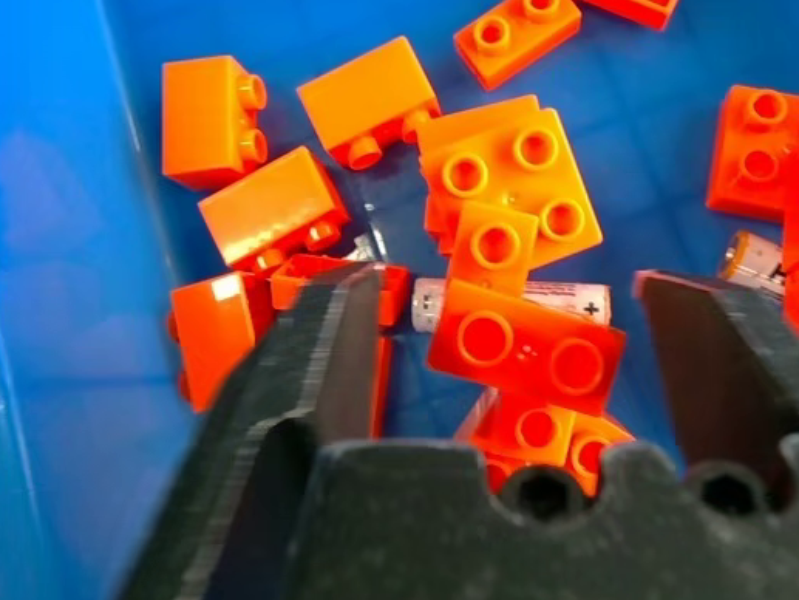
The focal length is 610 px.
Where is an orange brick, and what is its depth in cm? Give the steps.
Location: (537, 17)
Edges: (501, 5), (537, 59)
Size in pixels = √((537 − 501)² + (59 − 5)²) = 65 px
Real size ≈ 1.6 cm
Distance = focal length × real size ÷ size in pixels = 610 × 1.6 ÷ 65 = 15.0 cm
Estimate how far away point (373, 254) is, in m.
0.155
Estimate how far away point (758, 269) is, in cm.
13.6
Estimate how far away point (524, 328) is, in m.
0.102
